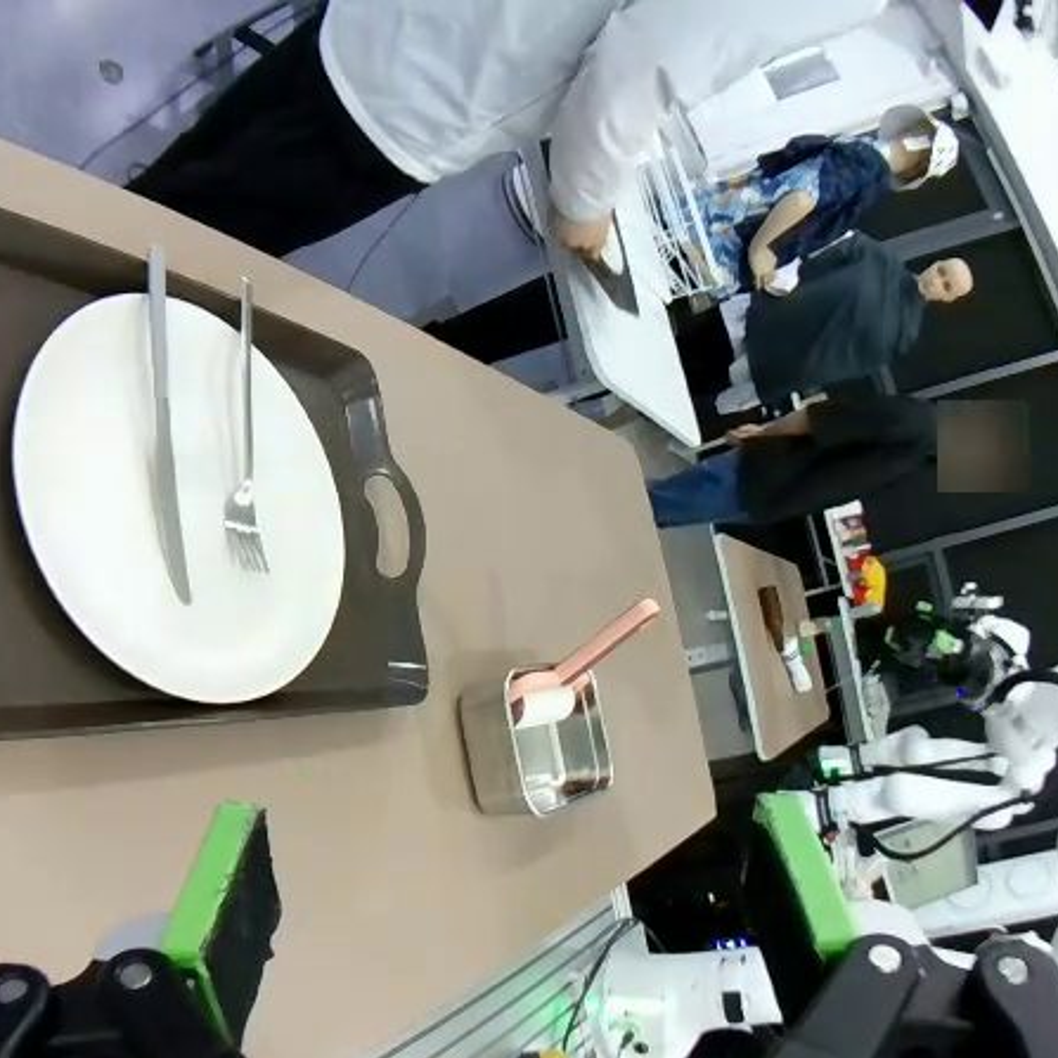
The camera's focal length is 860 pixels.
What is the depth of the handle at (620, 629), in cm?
75.4
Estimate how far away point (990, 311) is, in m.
3.700
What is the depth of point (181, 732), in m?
0.463
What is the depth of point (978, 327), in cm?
374.3
